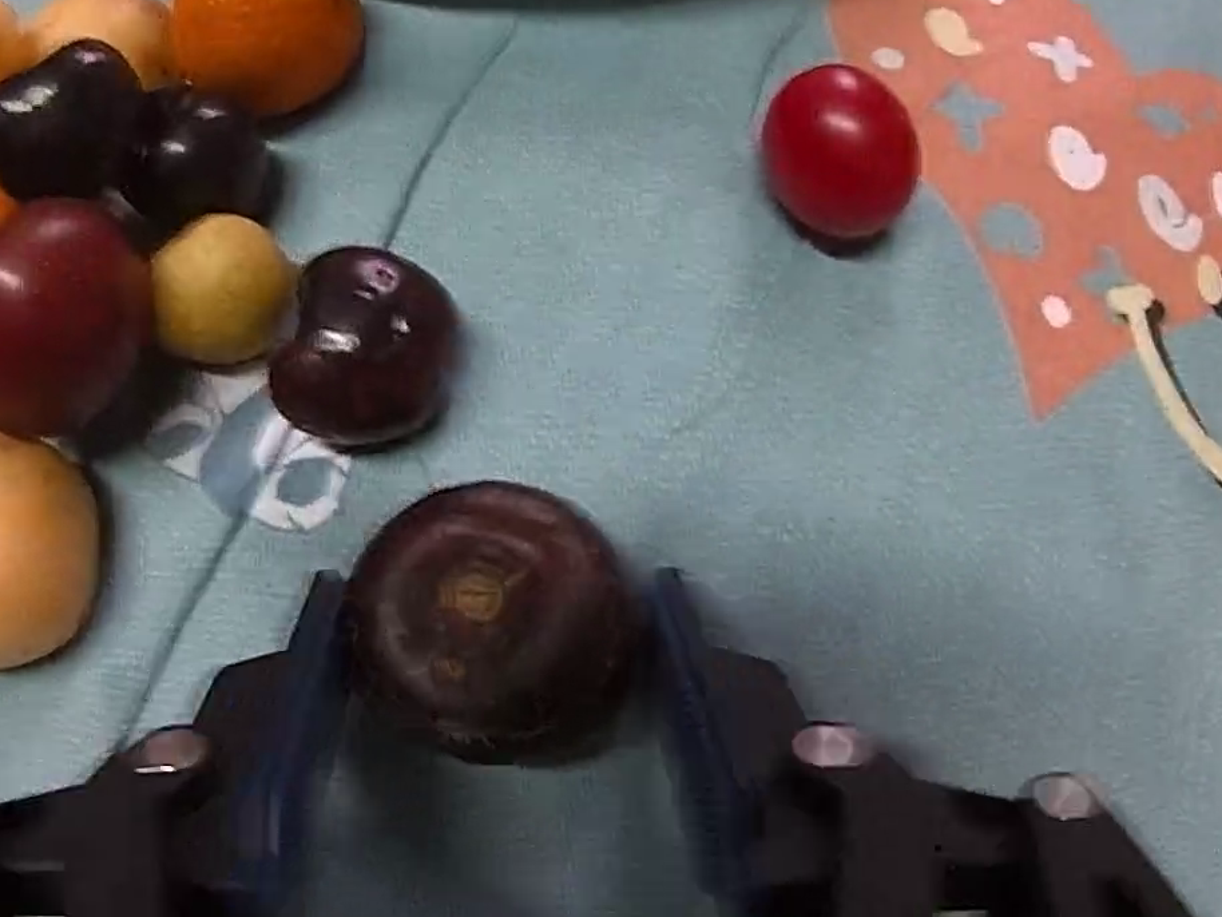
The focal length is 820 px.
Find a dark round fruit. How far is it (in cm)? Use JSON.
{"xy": [487, 607], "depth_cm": 10.8}
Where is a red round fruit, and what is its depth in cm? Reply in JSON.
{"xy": [836, 142], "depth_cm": 13.1}
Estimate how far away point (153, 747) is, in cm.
7.6
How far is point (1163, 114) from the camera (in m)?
0.154
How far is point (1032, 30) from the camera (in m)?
0.167
